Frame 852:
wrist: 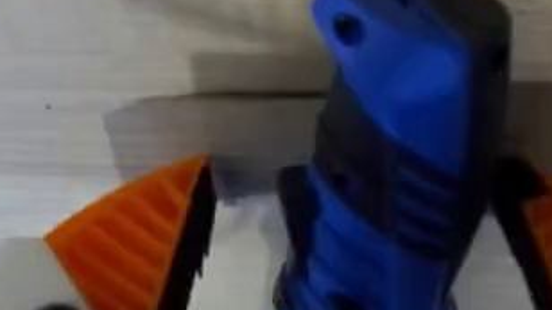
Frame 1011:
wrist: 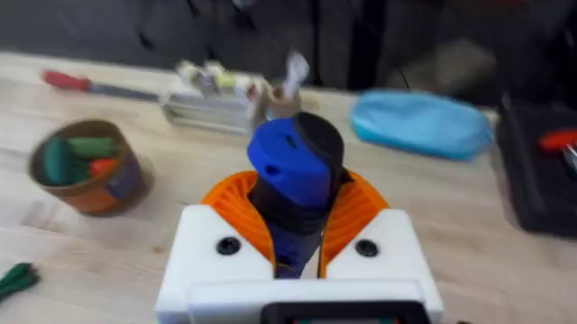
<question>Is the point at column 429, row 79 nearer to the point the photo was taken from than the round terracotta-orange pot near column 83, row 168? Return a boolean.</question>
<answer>False</answer>
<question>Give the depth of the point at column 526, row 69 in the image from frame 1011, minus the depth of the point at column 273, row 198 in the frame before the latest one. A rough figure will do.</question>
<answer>1766 mm.</answer>
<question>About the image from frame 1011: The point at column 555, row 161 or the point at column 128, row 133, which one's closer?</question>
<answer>The point at column 555, row 161.</answer>
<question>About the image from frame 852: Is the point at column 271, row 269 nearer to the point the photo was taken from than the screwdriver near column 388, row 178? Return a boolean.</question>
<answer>False</answer>
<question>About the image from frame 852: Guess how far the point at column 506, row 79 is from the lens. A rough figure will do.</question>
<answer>159 mm.</answer>
